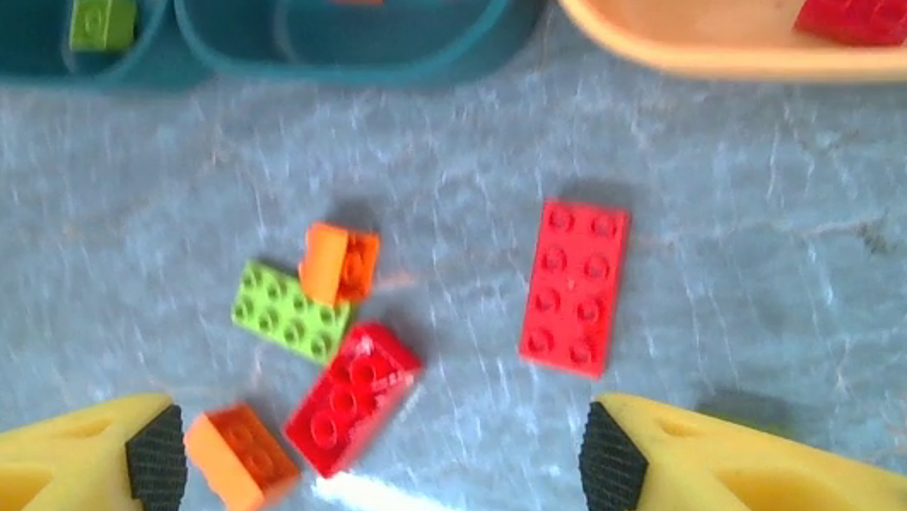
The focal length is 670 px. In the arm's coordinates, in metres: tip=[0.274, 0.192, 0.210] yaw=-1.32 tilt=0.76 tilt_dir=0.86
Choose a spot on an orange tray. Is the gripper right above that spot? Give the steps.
Orange tray: pixel (680, 50)
Spot straight below the gripper: (608, 330)
Error right in the image ≈ 0.034 m
Error up in the image ≈ 0.087 m
Image right, in the arm's axes = (cos(yaw), sin(yaw)) = (cos(-1.32), sin(-1.32)) = (0.248, -0.969)
Image up, in the arm's axes = (-sin(yaw), cos(yaw)) = (0.969, 0.248)
Move = error right * image right + error up * image up = 0.034 * (0.248, -0.969) + 0.087 * (0.969, 0.248) = (0.093, -0.011) m
Target = tip + move = (0.274, 0.192) + (0.093, -0.011) = (0.367, 0.181) m
Distance to move = sqrt(0.093^2 + (-0.011)^2) = 0.094 m
Lined up (within 0.02 m)? 0.094 >= 0.02, so no
